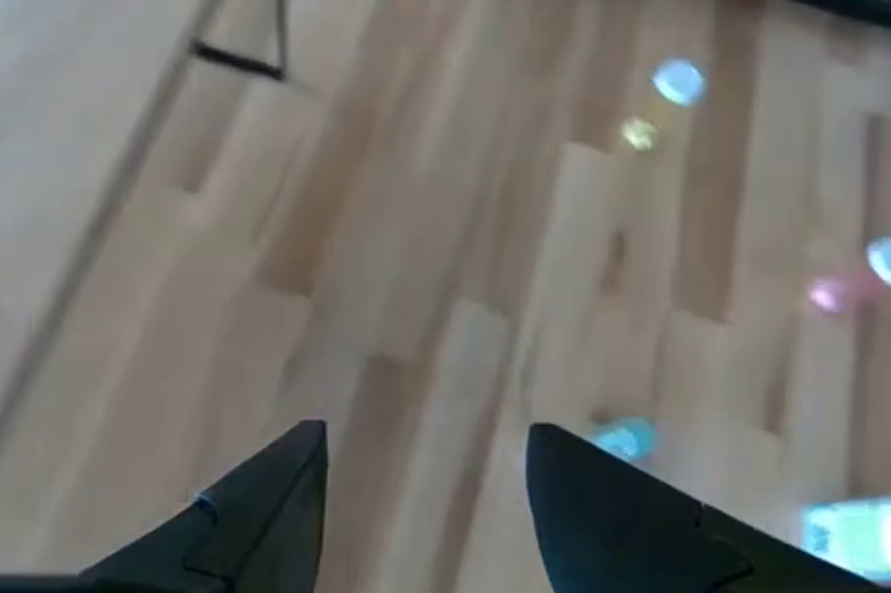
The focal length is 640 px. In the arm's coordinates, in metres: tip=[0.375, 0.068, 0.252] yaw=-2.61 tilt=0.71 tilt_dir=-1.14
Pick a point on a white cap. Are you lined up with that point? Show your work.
White cap: at (680, 81)
Spot straight below the gripper: (361, 541)
Gap right in the picture ≈ 0.198 m
Gap up in the picture ≈ 0.275 m
Picture right, in the arm's axes = (cos(yaw), sin(yaw)) = (cos(-2.61), sin(-2.61)) = (-0.862, -0.507)
Picture up, in the arm's axes = (-sin(yaw), cos(yaw)) = (0.507, -0.862)
Move = gap right * picture right + gap up * picture up = 0.198 * (-0.862, -0.507) + 0.275 * (0.507, -0.862) = (-0.031, -0.337) m
Goal = tip + move = (0.375, 0.068) + (-0.031, -0.337) = (0.344, -0.269) m
Distance to move = sqrt((-0.031)^2 + (-0.337)^2) = 0.338 m
Lined up (within 0.02 m)? 0.338 >= 0.02, so no
